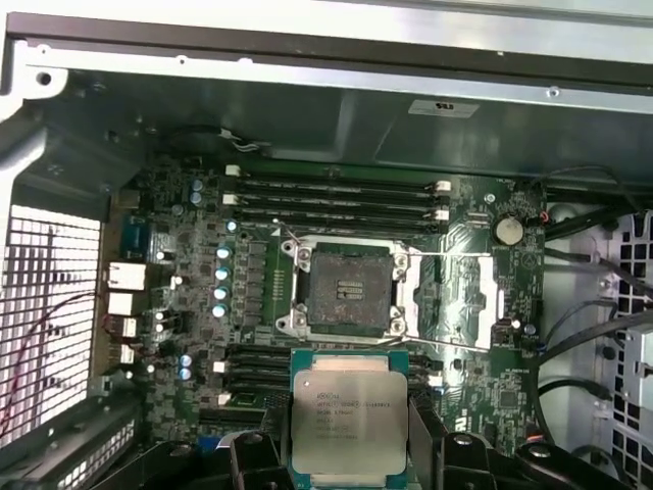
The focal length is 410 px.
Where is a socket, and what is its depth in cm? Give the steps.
Pixel: (350, 292)
Edge pixels: (293, 287), (415, 292)
Size in the image = sqrt((415 - 293)^2 + (292 - 287)^2) = 122 px
Actual size: about 8.6 cm
Depth = focal length * actual size / size in the image = 410 * 8.6 / 122 = 28.9 cm
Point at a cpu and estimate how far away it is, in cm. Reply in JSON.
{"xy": [348, 420], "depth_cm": 14.8}
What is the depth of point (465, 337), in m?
0.295
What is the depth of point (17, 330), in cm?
18.2
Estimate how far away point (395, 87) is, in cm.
14.8
